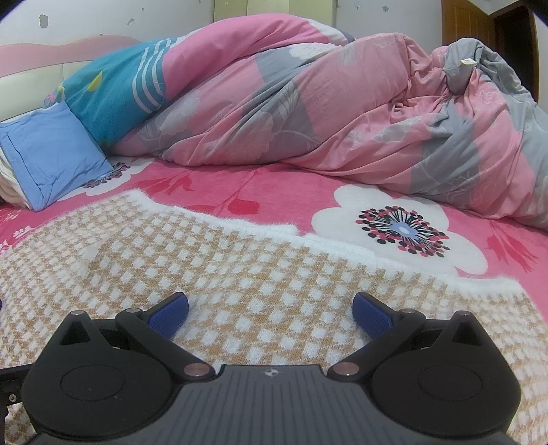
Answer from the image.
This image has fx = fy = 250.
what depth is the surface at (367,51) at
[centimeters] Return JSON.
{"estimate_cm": 39.5}
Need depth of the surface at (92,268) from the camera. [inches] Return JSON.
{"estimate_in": 5.3}
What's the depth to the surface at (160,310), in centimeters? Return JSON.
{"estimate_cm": 10.1}
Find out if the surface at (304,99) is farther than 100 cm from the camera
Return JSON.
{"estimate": false}
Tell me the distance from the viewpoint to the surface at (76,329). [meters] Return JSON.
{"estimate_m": 0.068}
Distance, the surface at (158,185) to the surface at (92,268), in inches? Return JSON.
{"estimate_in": 12.8}
